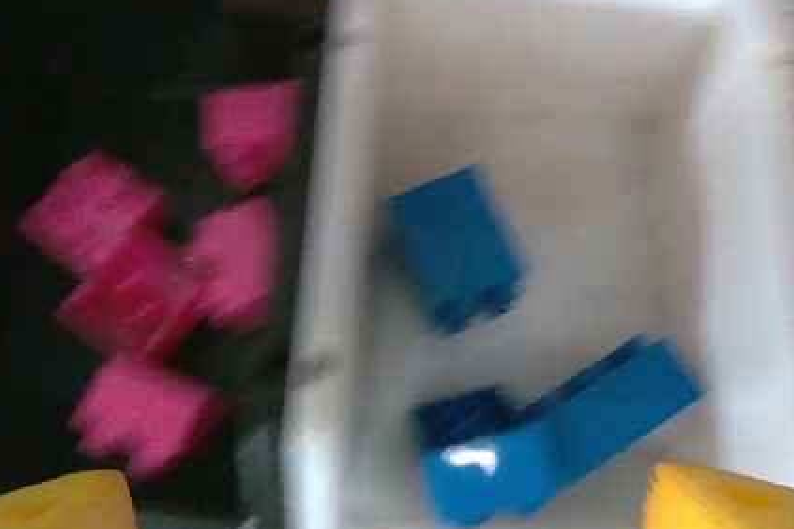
Dragging the black tray located at (69, 46) to the right in the image: toward the centre or away from the centre?
toward the centre

If air were blown at the white container located at (611, 82) from the photo's middle outward, which way would the white container located at (611, 82) be pushed, left or right?
right

